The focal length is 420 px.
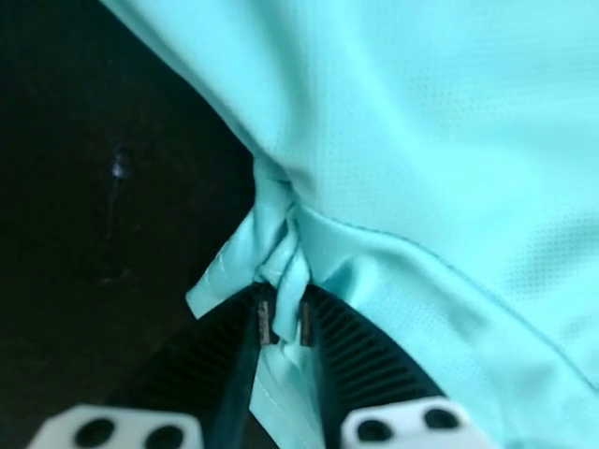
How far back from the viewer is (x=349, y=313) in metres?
0.11

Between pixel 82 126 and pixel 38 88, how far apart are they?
0.01m

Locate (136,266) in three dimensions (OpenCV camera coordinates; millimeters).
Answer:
(-48, 15, 130)

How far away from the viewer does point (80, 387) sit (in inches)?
5.92

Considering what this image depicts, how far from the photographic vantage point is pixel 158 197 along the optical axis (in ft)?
0.40

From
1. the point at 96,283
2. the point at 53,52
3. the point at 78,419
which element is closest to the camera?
the point at 78,419

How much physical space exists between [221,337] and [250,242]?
0.101 ft

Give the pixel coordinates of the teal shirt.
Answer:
[440, 140]

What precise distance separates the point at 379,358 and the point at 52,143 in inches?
3.94

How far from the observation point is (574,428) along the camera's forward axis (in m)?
0.15

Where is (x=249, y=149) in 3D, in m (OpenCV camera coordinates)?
(-0.012, -0.018, 0.114)

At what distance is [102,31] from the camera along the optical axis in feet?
0.34

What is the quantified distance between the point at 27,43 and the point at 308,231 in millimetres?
85

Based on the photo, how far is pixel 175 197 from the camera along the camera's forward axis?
12.1 cm

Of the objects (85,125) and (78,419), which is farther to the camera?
(85,125)

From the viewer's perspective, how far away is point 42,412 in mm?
156

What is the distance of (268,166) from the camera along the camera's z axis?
0.377ft

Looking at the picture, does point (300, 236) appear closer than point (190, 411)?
No
